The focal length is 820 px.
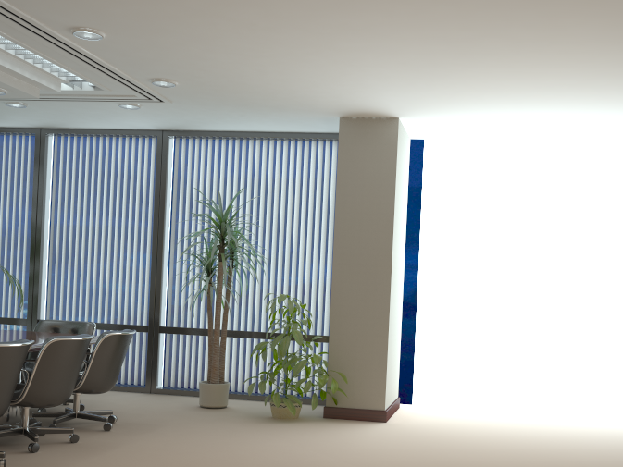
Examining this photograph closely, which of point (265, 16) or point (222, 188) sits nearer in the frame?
point (265, 16)

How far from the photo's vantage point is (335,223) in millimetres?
8262

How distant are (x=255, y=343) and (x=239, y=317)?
367 millimetres

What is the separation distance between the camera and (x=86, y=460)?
19.2 feet

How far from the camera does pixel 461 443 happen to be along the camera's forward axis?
6978mm

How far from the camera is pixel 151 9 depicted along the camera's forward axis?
17.9ft

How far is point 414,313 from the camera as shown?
1371 inches

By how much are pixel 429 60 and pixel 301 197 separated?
350cm

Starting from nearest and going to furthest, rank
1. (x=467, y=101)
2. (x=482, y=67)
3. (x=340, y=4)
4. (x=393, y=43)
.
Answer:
1. (x=340, y=4)
2. (x=393, y=43)
3. (x=482, y=67)
4. (x=467, y=101)

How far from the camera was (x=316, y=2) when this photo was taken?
5.10m

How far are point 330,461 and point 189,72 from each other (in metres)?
3.39

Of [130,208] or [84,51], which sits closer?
[84,51]

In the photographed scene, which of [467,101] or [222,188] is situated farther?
[222,188]

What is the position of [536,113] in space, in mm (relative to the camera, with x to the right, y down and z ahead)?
(2108, -1126, 7614)

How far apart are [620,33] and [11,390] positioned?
4.67 metres

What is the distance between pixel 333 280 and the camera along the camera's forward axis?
8.22m

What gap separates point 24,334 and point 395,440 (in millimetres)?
3557

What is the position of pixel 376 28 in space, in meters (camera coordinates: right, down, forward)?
(0.43, -1.35, 5.50)

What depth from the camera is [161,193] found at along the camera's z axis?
31.5 ft

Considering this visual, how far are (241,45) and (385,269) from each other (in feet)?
9.55

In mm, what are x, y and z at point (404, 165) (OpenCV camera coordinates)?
(1015, -726, 8850)

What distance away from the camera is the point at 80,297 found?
388 inches

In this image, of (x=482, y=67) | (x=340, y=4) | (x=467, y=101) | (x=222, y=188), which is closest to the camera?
(x=340, y=4)
